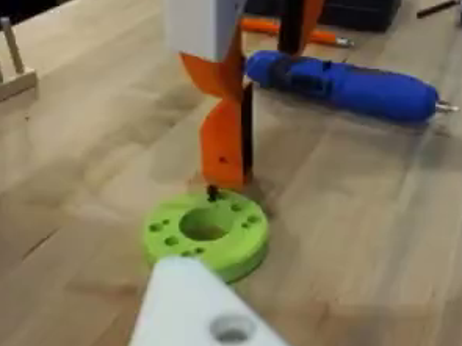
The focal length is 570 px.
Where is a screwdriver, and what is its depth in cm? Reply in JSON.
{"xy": [392, 96], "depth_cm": 55.0}
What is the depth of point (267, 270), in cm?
39.7
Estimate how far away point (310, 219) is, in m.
0.444
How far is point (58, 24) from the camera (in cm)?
74.0
